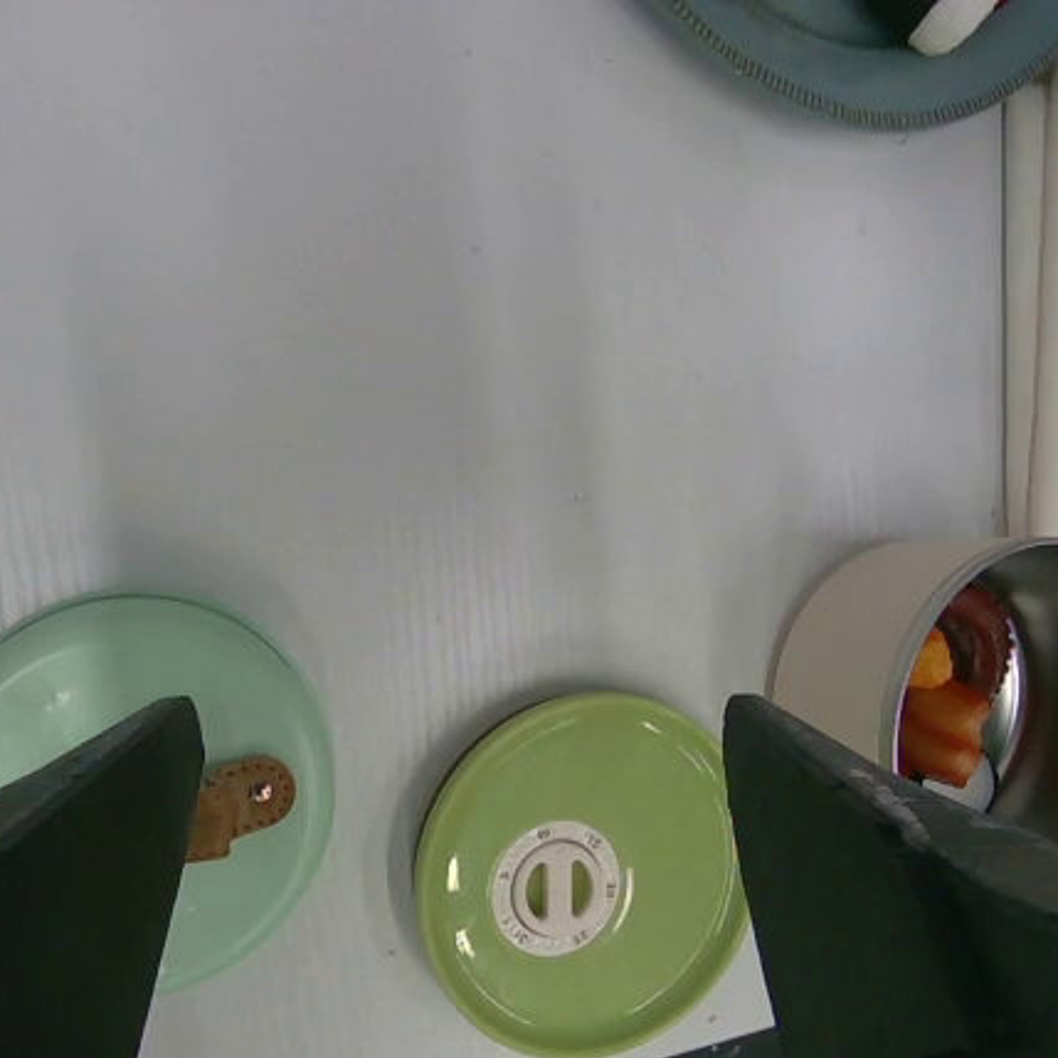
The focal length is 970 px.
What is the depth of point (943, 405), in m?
0.34
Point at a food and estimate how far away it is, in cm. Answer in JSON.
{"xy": [945, 709], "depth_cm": 31.4}
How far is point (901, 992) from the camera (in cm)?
8.7
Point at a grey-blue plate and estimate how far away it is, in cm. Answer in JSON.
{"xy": [820, 50], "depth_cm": 29.9}
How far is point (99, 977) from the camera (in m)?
0.11
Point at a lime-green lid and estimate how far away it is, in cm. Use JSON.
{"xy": [580, 886], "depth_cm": 29.8}
